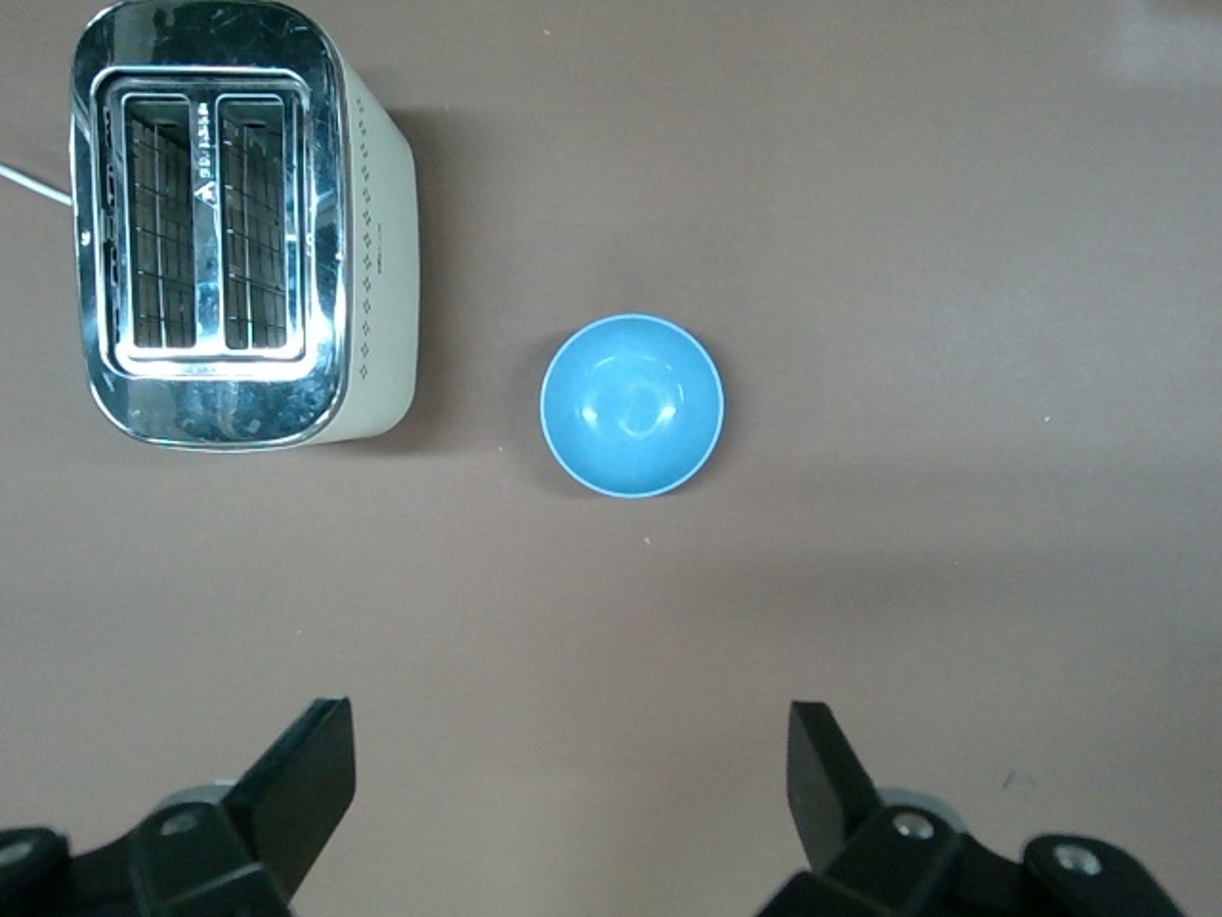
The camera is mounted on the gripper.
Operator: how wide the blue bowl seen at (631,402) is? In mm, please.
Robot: 137 millimetres
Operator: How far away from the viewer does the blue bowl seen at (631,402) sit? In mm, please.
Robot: 581 millimetres
